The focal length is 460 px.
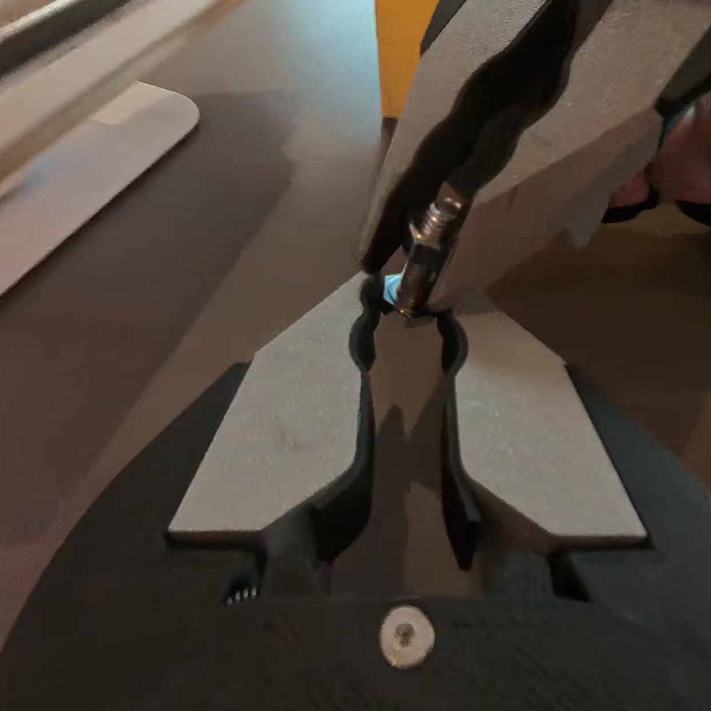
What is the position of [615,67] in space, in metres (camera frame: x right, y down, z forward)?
(0.059, -0.066, 0.093)

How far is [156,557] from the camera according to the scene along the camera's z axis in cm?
6.8

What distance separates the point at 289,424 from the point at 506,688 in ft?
0.165

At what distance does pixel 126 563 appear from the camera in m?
0.067

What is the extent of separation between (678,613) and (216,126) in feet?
1.032

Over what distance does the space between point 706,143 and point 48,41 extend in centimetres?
23.3

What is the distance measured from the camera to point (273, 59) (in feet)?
1.067

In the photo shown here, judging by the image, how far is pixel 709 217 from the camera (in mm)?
213

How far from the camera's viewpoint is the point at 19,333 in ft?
0.694

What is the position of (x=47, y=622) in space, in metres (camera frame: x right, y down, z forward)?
(-0.036, 0.031, 0.063)

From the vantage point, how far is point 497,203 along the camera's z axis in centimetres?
9.7

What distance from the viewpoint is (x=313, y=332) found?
0.106 m

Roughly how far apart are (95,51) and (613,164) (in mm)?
165

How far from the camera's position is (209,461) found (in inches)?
3.13

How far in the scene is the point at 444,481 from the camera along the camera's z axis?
3.28 inches

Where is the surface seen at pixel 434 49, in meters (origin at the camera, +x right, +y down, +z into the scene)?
(0.023, -0.086, 0.120)

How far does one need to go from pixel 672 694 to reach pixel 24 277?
26.5 centimetres
